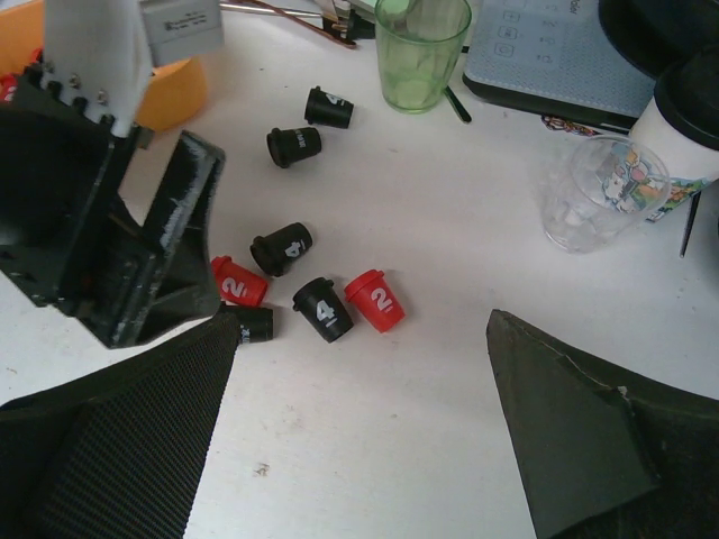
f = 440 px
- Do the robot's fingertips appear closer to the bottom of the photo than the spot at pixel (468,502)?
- No
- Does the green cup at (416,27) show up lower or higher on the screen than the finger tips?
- Higher
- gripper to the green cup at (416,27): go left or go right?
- Right
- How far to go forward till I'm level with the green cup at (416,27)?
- 36.9 centimetres
